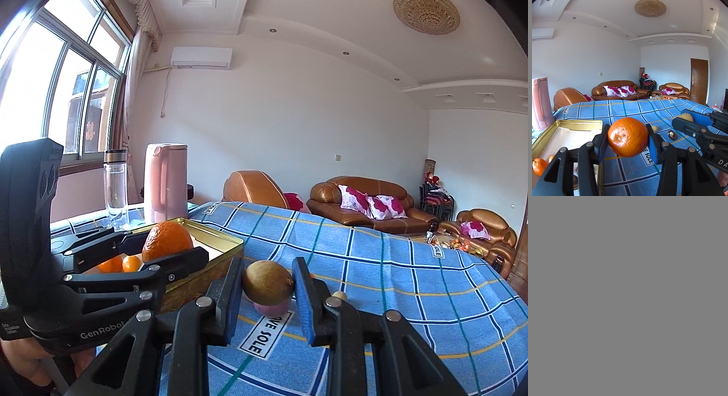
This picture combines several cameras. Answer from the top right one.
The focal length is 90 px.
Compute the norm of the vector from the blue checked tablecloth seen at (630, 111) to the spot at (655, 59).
444.0 centimeters.
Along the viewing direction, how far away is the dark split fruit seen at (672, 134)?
25.2 centimeters.
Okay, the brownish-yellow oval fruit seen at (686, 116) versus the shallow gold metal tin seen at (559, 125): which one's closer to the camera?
The brownish-yellow oval fruit.
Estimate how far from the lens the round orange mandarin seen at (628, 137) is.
8.3 centimeters.
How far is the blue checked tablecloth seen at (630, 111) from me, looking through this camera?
45.1 centimeters.
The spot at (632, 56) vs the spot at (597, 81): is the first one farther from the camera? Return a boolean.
True
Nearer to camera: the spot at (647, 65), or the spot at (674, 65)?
The spot at (674, 65).
